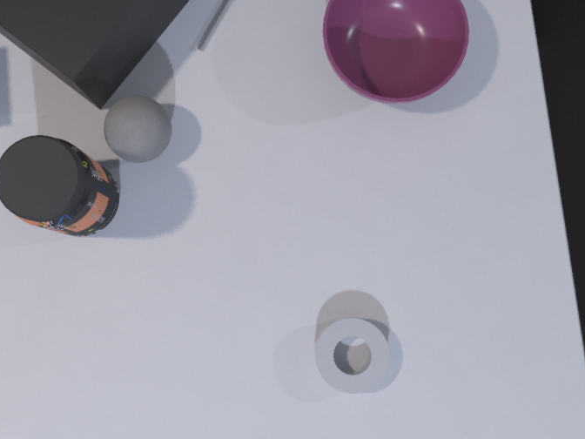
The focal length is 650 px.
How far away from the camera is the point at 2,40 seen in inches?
22.86

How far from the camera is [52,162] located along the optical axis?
1.497ft

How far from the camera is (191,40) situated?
58.6cm

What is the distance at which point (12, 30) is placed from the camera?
49.8 cm

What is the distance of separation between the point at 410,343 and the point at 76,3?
1.285 ft

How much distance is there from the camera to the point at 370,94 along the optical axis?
535 millimetres

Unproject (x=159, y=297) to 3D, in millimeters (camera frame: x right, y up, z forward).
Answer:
(-115, -68, 560)

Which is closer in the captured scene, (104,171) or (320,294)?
(104,171)

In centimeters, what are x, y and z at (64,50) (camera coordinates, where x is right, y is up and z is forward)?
(-17.7, 13.1, 49.8)

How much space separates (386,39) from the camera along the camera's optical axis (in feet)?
1.93

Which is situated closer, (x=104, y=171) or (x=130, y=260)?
(x=104, y=171)

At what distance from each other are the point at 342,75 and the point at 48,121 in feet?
0.87

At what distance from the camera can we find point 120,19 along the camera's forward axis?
1.646 feet

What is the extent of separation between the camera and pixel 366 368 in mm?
544

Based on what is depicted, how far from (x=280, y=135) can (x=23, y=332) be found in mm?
282

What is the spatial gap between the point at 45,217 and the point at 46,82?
18.1cm

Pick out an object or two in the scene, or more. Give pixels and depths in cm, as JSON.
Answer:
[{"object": "jar", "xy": [56, 186], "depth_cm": 45.4}, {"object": "ball", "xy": [137, 129], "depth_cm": 51.9}, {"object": "bowl", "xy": [395, 46], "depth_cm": 58.7}]
